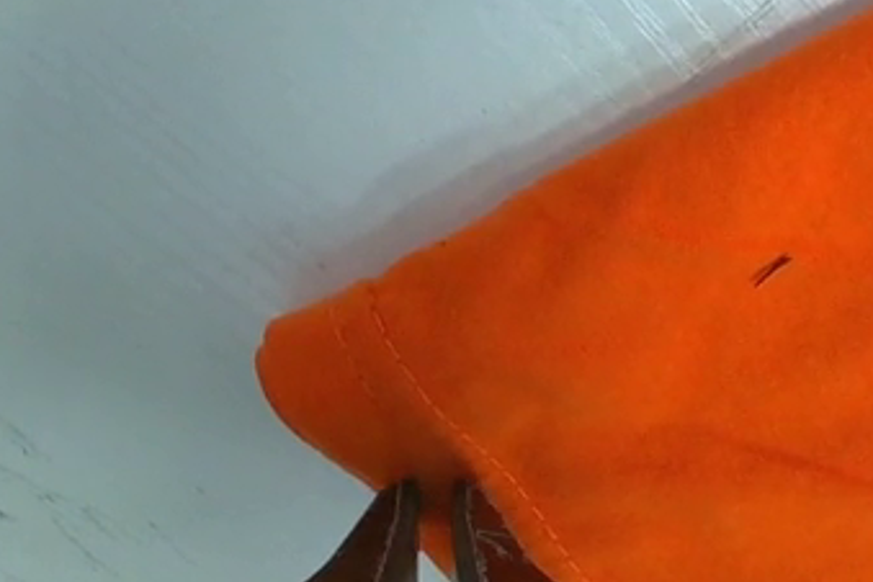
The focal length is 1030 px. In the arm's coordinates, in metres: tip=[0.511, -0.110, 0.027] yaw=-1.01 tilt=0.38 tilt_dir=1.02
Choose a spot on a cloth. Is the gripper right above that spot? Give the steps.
Cloth: at (856, 377)
Going straight down, the gripper lands at: (410, 507)
Error right in the image ≈ 0.058 m
Error up in the image ≈ 0.028 m
Image right, in the arm's axes = (cos(yaw), sin(yaw)) = (cos(-1.01), sin(-1.01)) = (0.532, -0.847)
Image up, in the arm's axes = (-sin(yaw), cos(yaw)) = (0.847, 0.532)
Move = error right * image right + error up * image up = 0.058 * (0.532, -0.847) + 0.028 * (0.847, 0.532) = (0.055, -0.034) m
Goal = tip + move = (0.511, -0.110) + (0.055, -0.034) = (0.566, -0.144) m
Length of the move = sqrt(0.055^2 + (-0.034)^2) = 0.065 m
Lined up (within 0.02 m)? 0.065 >= 0.02, so no
